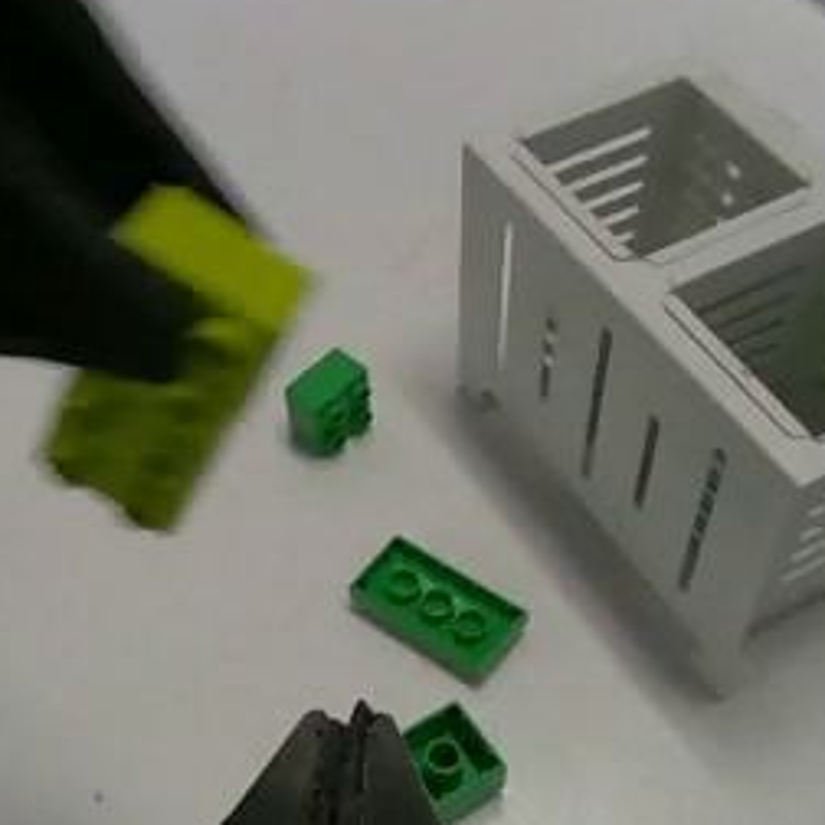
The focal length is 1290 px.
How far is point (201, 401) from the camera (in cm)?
23.1
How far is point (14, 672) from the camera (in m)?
0.50
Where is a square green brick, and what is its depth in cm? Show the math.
Pixel: (332, 397)
Edges: (291, 433), (365, 378)
Span in the image = sqrt((365 - 291)^2 + (433 - 378)^2) = 92 px
Real span ≈ 3.9 cm
Depth = focal length * real span / span in the image = 1290 * 3.9 / 92 = 54.7 cm
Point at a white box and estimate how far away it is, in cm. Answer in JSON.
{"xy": [770, 342], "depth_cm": 48.1}
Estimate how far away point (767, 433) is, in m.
0.39
